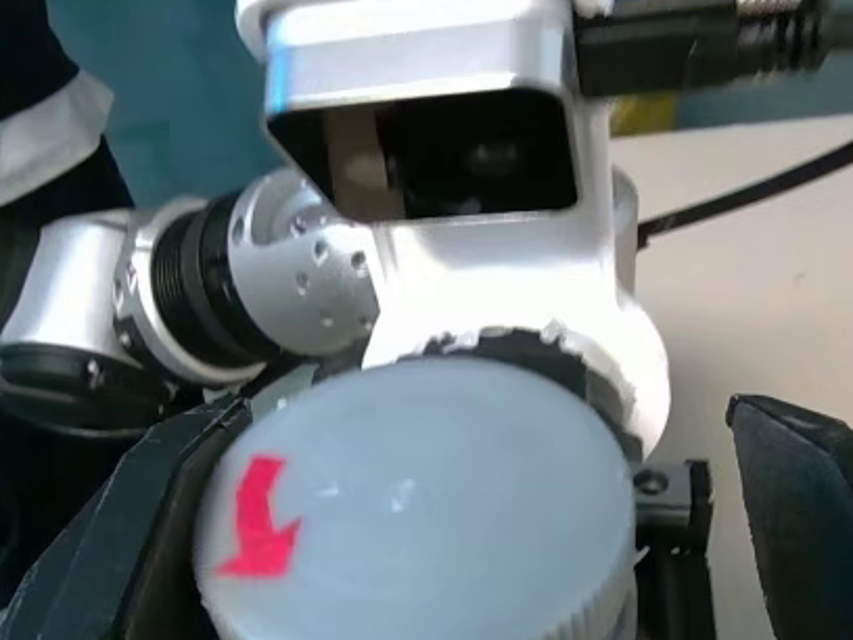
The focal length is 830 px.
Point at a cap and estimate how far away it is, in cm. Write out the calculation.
Position in the image: (419, 546)
Opposite edges: (201, 588), (631, 502)
Span in the image = √((631 - 201)² + (588 - 502)²) = 439 px
True span ≈ 5.1 cm
Depth = focal length × true span / span in the image = 830 × 5.1 / 439 = 9.6 cm
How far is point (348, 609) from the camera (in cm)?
8.9
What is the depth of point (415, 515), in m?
0.097
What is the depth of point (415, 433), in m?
0.108
